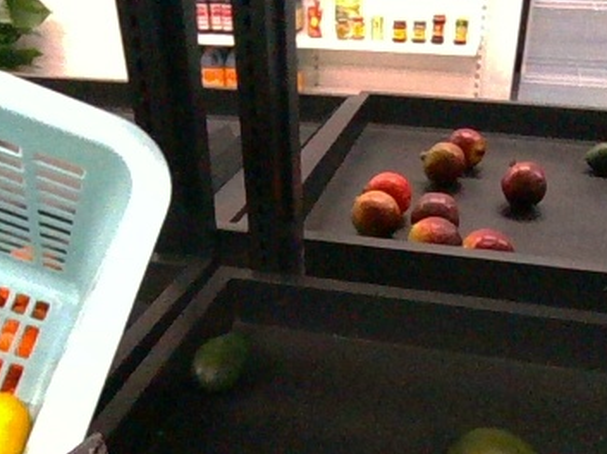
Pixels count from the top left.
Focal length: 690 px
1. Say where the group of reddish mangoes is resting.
The reddish mangoes are in a black tray on the right, behind the nearer black tray.
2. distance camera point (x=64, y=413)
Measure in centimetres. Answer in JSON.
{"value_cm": 26.3}
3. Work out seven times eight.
Fifty-six
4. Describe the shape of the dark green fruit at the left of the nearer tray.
It is a rounded oval, like an egg.
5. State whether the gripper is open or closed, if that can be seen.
Can't tell from this photo
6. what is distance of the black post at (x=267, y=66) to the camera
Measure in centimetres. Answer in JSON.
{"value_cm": 82.5}
